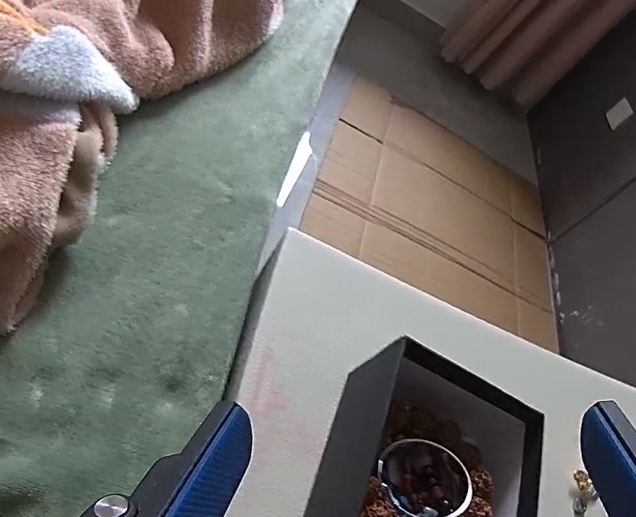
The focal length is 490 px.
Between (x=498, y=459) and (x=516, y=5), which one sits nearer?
(x=498, y=459)

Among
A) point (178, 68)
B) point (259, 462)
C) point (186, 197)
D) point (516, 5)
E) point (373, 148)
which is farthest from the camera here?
point (516, 5)

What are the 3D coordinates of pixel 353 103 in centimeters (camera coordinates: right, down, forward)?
(8.1, -39.7, 121.1)

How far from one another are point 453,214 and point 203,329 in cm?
98.4

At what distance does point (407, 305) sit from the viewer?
324 millimetres

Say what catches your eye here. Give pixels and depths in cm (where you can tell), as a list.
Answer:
- silver bangle [465, 496]
- pale table [282, 294]: 28.5 cm
- black box [362, 421]: 21.9 cm
- brown bead bracelet [385, 515]

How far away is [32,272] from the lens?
0.653 ft

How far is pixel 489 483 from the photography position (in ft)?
0.738

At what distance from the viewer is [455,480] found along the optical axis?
0.749ft

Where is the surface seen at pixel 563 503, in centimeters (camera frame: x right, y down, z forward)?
(17.0, 17.9, 28.7)

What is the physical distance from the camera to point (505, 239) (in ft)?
3.908

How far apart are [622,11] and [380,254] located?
1164 millimetres

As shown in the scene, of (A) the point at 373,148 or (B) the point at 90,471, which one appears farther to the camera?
(A) the point at 373,148

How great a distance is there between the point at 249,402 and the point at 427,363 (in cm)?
9.3

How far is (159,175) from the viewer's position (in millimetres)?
288

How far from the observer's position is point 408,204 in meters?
1.092

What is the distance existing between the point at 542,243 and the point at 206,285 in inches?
47.64

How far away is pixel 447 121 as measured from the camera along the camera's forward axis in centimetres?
137.5
